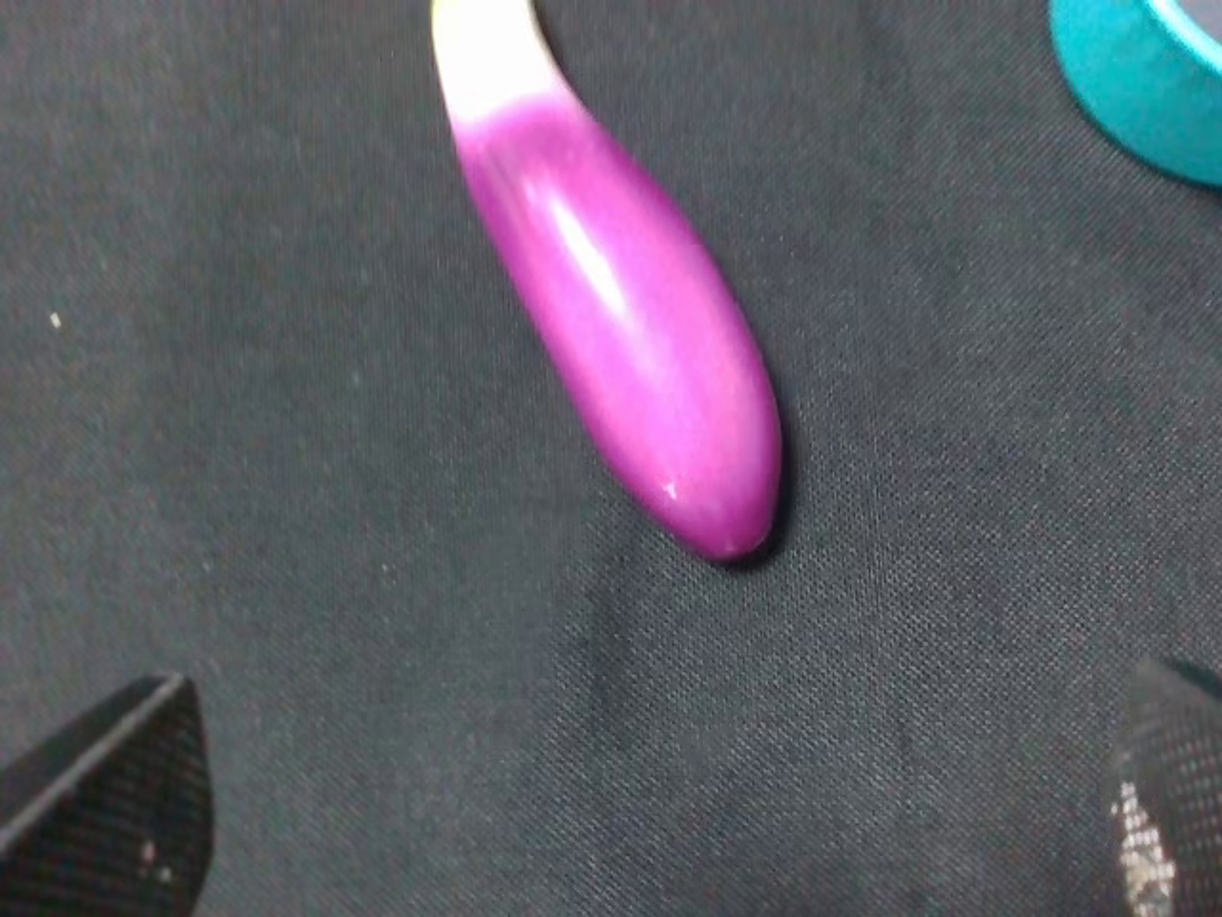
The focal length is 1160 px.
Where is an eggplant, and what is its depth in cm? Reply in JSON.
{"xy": [619, 325], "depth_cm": 29.3}
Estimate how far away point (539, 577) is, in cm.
31.6
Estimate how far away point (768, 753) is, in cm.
30.3
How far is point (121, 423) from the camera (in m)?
0.329
